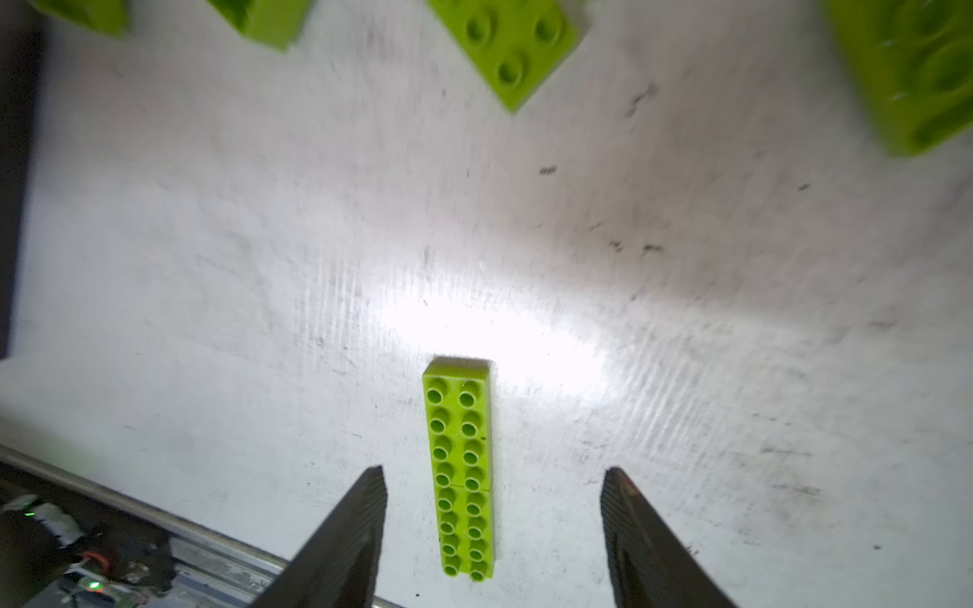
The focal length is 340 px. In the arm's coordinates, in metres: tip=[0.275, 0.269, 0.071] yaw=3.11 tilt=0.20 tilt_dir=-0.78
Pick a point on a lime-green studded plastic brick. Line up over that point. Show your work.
Lime-green studded plastic brick: pixel (457, 385)
Going straight down, the gripper lands at: (518, 364)
Error right in the image ≈ -0.027 m
Error up in the image ≈ -0.008 m
Image right, in the arm's axes = (cos(yaw), sin(yaw)) = (cos(3.11), sin(3.11)) = (-1.000, 0.032)
Image up, in the arm's axes = (-sin(yaw), cos(yaw)) = (-0.032, -1.000)
Move = error right · image right + error up · image up = -0.027 · (-1.000, 0.032) + (-0.008) · (-0.032, -1.000) = (0.027, 0.007) m
New position = tip + move = (0.275, 0.269) + (0.027, 0.007) = (0.302, 0.276) m
Length of the move = √(0.027² + 0.007²) = 0.028 m
Lined up before moving (within 0.02 m)? 0.028 ≥ 0.02, so no
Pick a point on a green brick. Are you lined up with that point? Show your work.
Green brick: pixel (880, 32)
Going straight down, the gripper lands at: (518, 364)
Error right in the image ≈ 0.099 m
Error up in the image ≈ 0.114 m
Image right, in the arm's axes = (cos(yaw), sin(yaw)) = (cos(3.11), sin(3.11)) = (-1.000, 0.032)
Image up, in the arm's axes = (-sin(yaw), cos(yaw)) = (-0.032, -1.000)
Move = error right · image right + error up · image up = 0.099 · (-1.000, 0.032) + 0.114 · (-0.032, -1.000) = (-0.103, -0.111) m
New position = tip + move = (0.275, 0.269) + (-0.103, -0.111) = (0.172, 0.158) m
Length of the move = √((-0.103)² + (-0.111)²) = 0.151 m
Lined up (within 0.02 m)? 0.151 ≥ 0.02, so no
